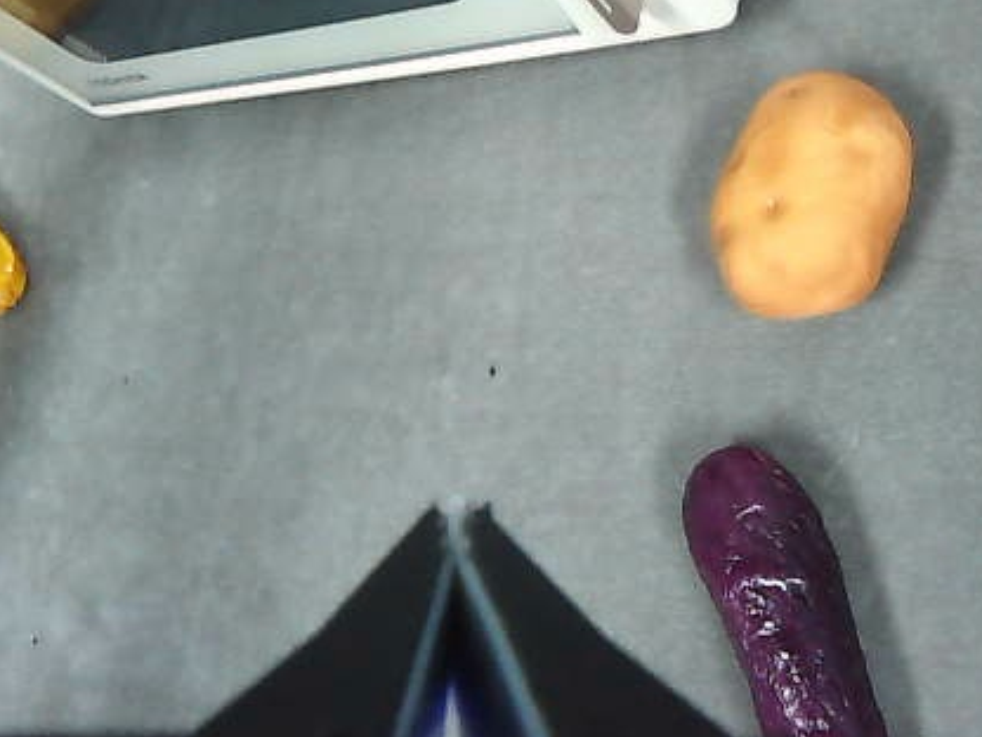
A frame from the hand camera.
how far do my fingers have to go to hit the dark purple vegetable @ (758, 542), each way
Answer: right 9.6 centimeters, down 11.8 centimeters and forward 18.0 centimeters
What lateral offset do the fingertips have to make up to be aligned with the yellow-orange vegetable @ (810, 199)?
Answer: right 11.7 centimeters
How far in front of the end effector tip, along its axis, is the yellow-orange vegetable @ (810, 199)?
Answer: 23.3 centimeters
